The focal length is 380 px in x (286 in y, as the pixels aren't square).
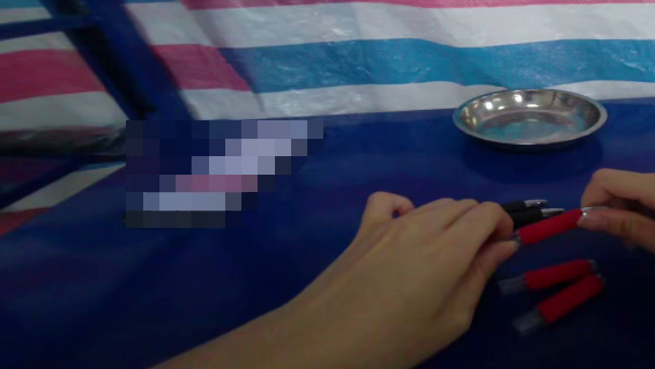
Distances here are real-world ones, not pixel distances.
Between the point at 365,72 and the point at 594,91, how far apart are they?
296 mm

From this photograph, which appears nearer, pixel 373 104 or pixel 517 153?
pixel 517 153

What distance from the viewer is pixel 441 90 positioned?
459mm

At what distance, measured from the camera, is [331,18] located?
0.438 meters

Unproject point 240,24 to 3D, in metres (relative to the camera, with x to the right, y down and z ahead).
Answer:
(-0.101, -0.233, 0.465)

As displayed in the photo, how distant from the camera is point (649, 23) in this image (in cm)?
29.2

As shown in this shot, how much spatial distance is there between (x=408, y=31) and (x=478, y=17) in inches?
3.45

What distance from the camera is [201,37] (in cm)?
47.3

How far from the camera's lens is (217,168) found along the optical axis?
0.549 metres

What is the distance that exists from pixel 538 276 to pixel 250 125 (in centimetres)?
45.4

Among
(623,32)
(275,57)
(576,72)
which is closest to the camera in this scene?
(623,32)

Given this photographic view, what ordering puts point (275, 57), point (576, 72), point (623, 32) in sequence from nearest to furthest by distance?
1. point (623, 32)
2. point (576, 72)
3. point (275, 57)

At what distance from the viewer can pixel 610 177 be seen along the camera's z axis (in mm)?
158

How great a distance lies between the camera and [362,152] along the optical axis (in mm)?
570

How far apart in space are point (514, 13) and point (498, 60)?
7.3cm

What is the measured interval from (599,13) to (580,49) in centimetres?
6.0

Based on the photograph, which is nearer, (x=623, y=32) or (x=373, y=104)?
(x=623, y=32)

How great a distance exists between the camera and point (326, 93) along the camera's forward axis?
1.684 ft

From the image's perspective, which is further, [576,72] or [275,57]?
[275,57]

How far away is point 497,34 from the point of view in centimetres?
34.7

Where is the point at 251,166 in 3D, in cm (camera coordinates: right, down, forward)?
(-8.5, -3.3, 56.1)

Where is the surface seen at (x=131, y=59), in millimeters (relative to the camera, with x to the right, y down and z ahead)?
(-199, -182, 511)

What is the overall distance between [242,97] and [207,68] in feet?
0.178
